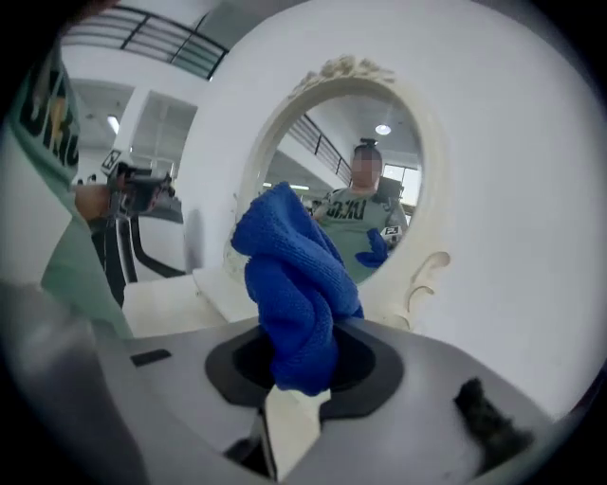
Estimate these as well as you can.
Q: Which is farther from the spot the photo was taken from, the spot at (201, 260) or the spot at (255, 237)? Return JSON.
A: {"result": "spot at (201, 260)"}
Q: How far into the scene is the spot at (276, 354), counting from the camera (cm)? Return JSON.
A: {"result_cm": 7.4}
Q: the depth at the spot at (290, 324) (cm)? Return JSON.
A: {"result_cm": 7.3}
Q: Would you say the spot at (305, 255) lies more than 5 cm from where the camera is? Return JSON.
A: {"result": true}
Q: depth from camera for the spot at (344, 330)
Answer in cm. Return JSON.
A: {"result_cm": 7.6}
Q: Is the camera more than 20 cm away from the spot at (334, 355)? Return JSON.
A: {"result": false}
